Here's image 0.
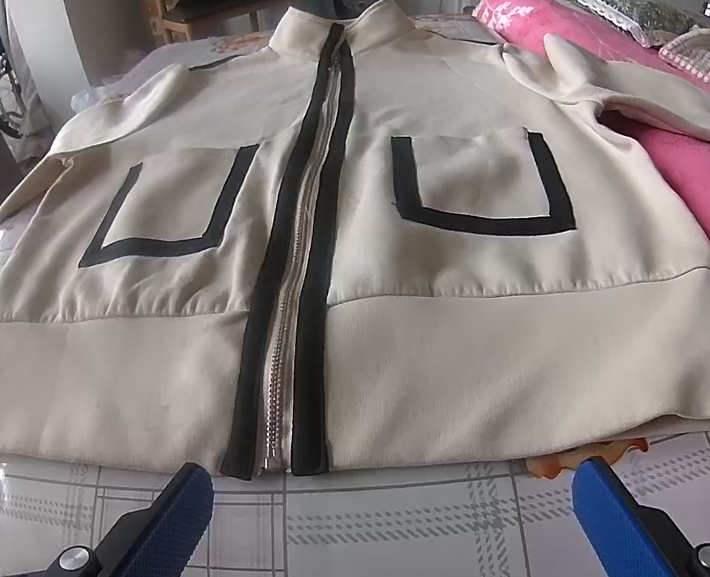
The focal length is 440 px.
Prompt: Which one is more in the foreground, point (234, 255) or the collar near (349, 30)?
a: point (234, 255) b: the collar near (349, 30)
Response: a: point (234, 255)

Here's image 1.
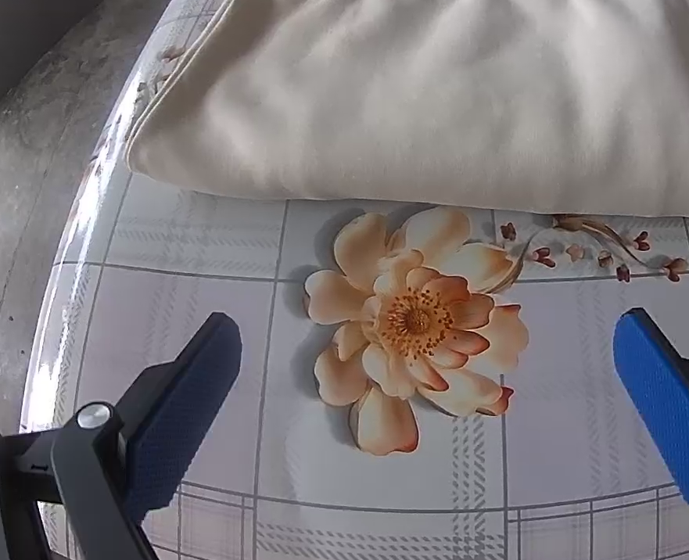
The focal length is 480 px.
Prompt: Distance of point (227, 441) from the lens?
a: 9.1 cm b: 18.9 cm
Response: b: 18.9 cm

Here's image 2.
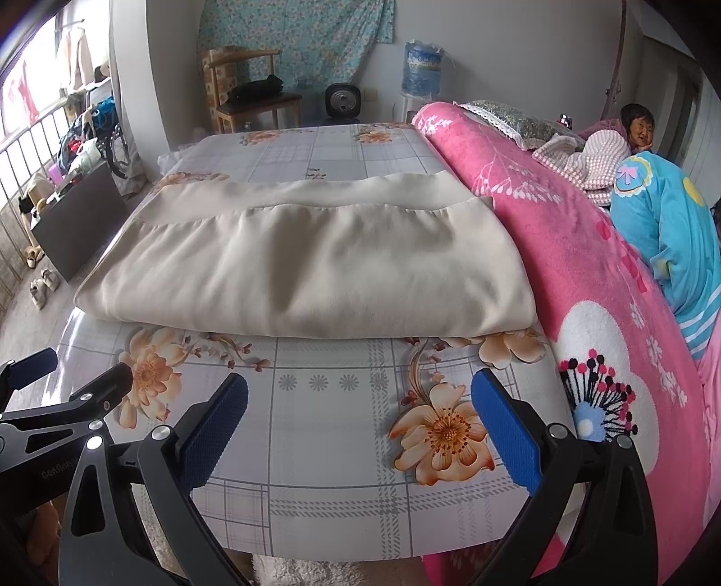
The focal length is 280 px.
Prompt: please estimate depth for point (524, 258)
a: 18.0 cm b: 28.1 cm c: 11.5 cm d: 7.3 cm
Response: b: 28.1 cm

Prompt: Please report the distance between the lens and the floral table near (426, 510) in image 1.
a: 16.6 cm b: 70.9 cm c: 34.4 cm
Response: a: 16.6 cm

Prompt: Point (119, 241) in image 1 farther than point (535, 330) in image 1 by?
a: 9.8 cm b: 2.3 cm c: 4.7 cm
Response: c: 4.7 cm

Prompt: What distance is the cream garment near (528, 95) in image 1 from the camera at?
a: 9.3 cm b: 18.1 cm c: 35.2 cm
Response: b: 18.1 cm

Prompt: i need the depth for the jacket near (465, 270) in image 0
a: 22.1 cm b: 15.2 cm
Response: a: 22.1 cm

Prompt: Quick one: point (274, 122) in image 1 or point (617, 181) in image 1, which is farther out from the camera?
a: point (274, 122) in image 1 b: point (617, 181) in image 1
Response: a: point (274, 122) in image 1

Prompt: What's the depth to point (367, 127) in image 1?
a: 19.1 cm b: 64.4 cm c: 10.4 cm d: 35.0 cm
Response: a: 19.1 cm

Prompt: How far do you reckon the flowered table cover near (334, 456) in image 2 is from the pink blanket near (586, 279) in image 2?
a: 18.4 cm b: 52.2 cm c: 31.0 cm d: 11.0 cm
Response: c: 31.0 cm

